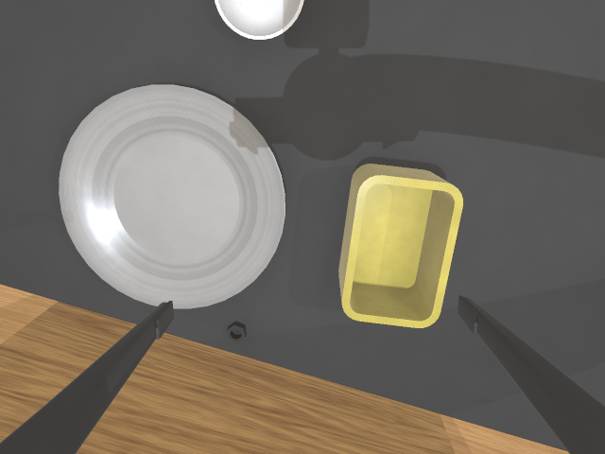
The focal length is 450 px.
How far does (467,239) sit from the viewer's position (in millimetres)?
476

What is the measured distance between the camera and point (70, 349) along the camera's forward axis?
38.59 inches

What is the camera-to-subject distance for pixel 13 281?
20.04 inches

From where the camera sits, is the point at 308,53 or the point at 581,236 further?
the point at 581,236

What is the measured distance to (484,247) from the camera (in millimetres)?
477

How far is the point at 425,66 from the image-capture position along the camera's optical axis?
43.4 centimetres

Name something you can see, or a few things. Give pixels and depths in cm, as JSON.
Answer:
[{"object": "plate", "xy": [172, 196], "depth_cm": 47.2}, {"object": "bin", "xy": [398, 245], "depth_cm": 47.7}, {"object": "nut", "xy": [233, 335], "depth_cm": 51.0}]

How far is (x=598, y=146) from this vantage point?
44.6 centimetres

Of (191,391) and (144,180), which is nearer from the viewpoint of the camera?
(144,180)

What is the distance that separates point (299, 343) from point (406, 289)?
0.14 m

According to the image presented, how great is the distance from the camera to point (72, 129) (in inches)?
18.20

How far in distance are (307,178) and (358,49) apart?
133 mm

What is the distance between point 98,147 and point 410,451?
2.994ft

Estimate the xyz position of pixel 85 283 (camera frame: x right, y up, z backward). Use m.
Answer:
(-0.243, -0.063, -0.506)

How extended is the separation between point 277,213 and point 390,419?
828 millimetres

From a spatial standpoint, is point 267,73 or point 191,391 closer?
point 267,73

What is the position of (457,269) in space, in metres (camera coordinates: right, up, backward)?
(0.166, -0.045, -0.485)

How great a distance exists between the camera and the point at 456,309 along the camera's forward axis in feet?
1.63
